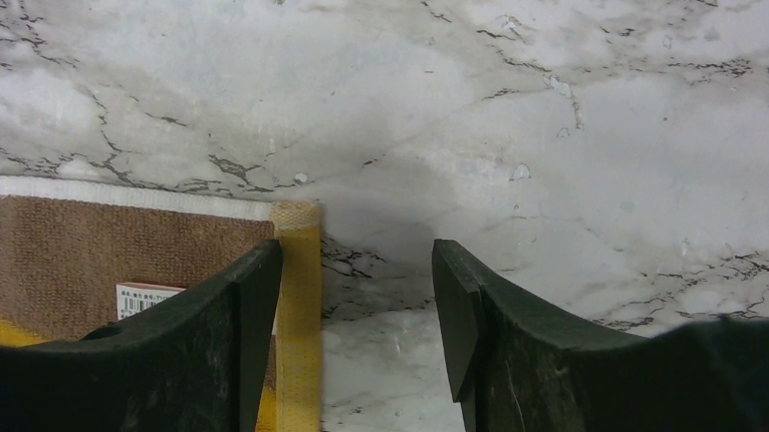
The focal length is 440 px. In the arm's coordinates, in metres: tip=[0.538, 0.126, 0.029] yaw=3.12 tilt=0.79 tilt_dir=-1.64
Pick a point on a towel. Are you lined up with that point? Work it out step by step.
Towel: pixel (74, 252)
Spot straight below the gripper: (357, 242)
Gap right in the image ~ -0.100 m
Gap up in the image ~ -0.002 m
Image right, in the arm's axes = (cos(yaw), sin(yaw)) = (cos(3.12), sin(3.12)) = (-1.000, 0.022)
Image up, in the arm's axes = (-sin(yaw), cos(yaw)) = (-0.022, -1.000)
Move = gap right * image right + gap up * image up = -0.100 * (-1.000, 0.022) + (-0.002) * (-0.022, -1.000) = (0.100, 0.000) m
Goal = tip + move = (0.538, 0.126) + (0.100, 0.000) = (0.638, 0.126) m
Length of the move = sqrt(0.100**2 + 0.000**2) = 0.100 m
Lined up (within 0.02 m)? 0.100 >= 0.02, so no
